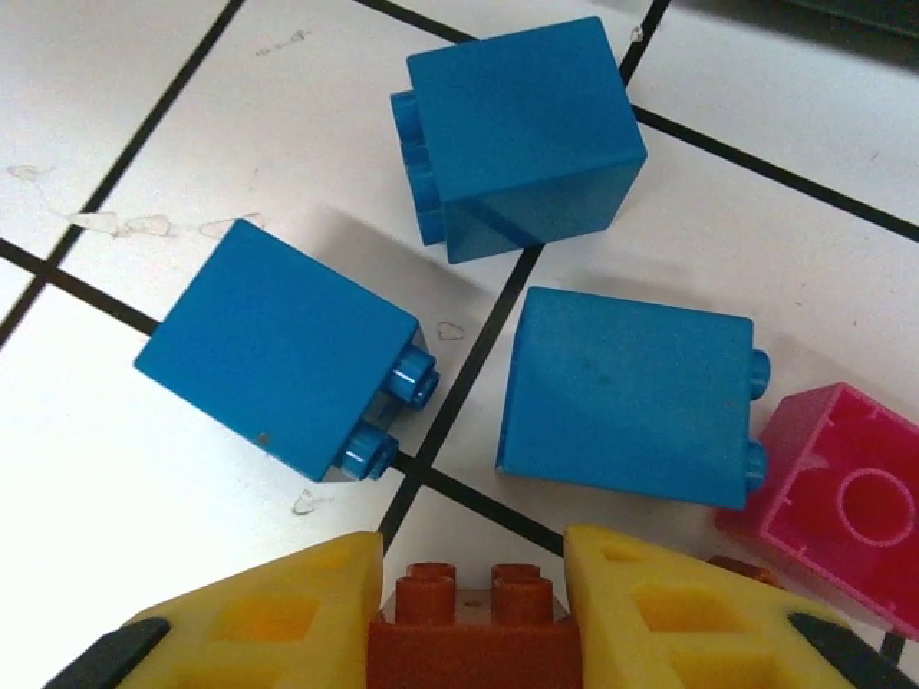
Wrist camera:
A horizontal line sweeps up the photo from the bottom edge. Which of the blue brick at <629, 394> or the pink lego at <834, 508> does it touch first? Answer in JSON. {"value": "the pink lego"}
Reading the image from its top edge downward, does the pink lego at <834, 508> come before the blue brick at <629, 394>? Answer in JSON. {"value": "no"}
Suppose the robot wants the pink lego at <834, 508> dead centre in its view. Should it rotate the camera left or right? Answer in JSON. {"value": "right"}
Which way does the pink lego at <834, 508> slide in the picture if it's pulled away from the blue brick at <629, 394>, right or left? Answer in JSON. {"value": "right"}
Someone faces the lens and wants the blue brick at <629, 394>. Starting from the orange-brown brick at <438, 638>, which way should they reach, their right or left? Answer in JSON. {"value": "left"}
